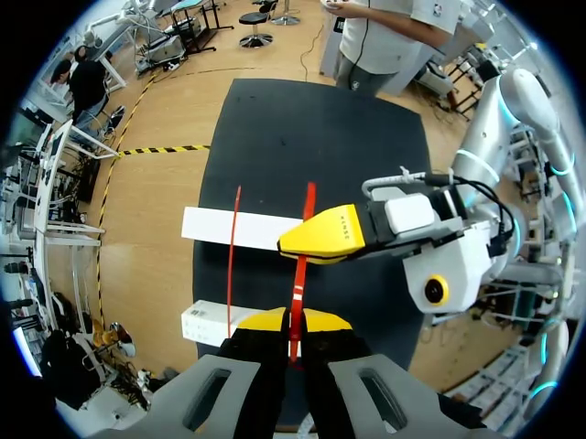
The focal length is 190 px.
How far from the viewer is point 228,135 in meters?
0.467

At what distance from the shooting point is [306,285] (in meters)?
0.456

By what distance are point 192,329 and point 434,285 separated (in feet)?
1.360

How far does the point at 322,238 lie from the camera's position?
109mm

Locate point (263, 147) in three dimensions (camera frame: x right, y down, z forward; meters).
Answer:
(-0.089, -0.205, 0.473)

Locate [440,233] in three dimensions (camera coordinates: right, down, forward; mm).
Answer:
(105, 6, 114)

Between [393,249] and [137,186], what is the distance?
173.3cm

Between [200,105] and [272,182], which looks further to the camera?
[200,105]

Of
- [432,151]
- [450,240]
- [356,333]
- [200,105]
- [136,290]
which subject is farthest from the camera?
[432,151]

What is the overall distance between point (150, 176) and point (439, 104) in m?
3.131

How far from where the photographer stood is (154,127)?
3.924 feet

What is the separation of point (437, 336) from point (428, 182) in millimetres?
2035

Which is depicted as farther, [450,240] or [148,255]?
[148,255]

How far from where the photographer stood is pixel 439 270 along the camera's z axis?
12.5 centimetres

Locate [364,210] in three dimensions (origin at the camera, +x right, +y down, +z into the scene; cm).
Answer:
(4.0, -0.9, 11.0)

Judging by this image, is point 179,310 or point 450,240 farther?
point 179,310

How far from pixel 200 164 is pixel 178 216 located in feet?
1.316

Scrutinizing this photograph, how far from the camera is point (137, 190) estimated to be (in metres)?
1.149

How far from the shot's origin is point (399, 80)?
4.010 ft

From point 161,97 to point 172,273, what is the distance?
65.19 inches

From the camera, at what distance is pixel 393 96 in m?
1.450

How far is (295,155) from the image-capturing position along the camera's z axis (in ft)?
1.573

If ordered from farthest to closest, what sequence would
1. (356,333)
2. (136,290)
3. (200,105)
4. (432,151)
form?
(432,151)
(200,105)
(136,290)
(356,333)
